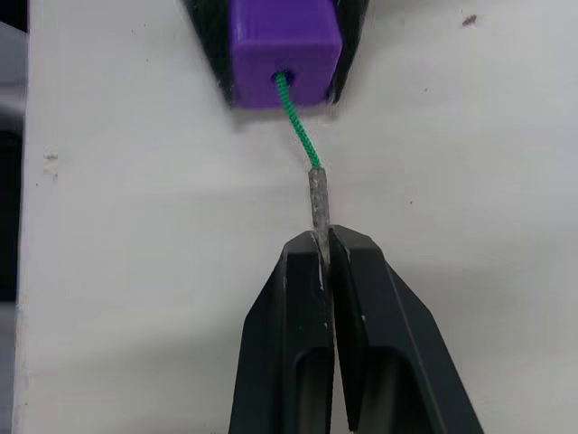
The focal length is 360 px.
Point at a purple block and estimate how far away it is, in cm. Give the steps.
Position in the image: (277, 35)
Edges: (230, 54), (339, 54)
Size in pixels = 339 - 230 = 109 px
True size ≈ 3.0 cm
Depth = focal length · true size / size in pixels = 360 · 3.0 / 109 = 9.9 cm
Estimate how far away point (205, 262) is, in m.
0.104
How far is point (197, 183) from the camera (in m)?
0.112
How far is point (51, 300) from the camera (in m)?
0.101
